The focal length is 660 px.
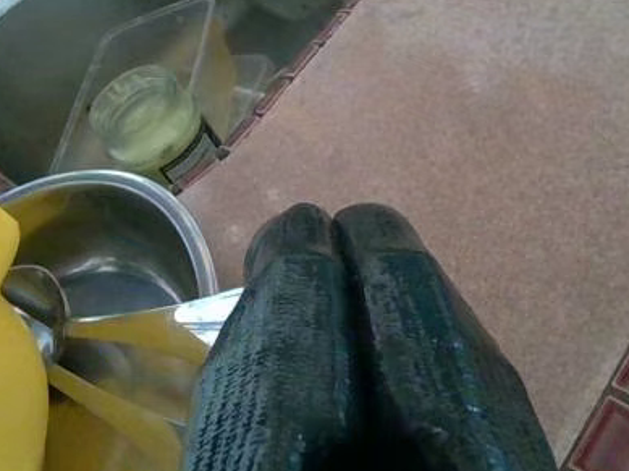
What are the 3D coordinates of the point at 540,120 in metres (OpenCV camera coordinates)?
(0.066, -0.034, 0.191)

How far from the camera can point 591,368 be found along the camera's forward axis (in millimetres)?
150

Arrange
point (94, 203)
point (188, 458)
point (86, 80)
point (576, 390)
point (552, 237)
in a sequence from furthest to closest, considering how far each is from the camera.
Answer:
point (86, 80)
point (94, 203)
point (552, 237)
point (576, 390)
point (188, 458)

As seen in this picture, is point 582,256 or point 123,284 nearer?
point 582,256

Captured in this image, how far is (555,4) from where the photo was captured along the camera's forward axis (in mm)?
215

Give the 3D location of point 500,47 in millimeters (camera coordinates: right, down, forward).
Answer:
(62, -62, 214)

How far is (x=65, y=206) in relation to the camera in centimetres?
21.1

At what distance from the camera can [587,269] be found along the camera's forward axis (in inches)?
6.38

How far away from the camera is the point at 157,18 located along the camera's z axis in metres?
0.501

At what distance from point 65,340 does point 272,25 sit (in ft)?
1.284

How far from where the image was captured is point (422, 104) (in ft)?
0.701

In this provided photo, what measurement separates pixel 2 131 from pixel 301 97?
0.320 m

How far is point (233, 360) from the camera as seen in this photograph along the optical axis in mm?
63

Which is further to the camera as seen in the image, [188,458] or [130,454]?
[130,454]

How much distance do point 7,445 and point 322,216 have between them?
108mm

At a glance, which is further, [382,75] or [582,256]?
[382,75]

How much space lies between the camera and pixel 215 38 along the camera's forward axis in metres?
0.469

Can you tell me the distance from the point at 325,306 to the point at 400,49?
0.602ft

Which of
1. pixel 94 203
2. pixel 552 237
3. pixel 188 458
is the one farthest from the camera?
pixel 94 203

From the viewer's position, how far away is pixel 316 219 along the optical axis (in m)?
0.090

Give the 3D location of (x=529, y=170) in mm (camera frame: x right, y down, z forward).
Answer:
(60, -18, 184)

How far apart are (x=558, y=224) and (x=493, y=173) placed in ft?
0.082

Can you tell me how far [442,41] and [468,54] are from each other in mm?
13
